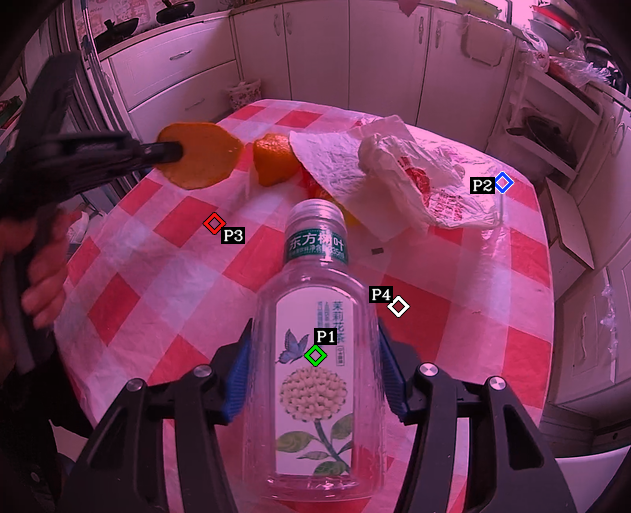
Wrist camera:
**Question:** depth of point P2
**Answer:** about 8.9 inches

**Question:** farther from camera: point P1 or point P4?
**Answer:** point P4

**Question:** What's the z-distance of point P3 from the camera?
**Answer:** about 8.1 inches

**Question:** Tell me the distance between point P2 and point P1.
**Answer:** about 12.1 inches

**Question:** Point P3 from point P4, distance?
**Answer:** about 6.6 inches

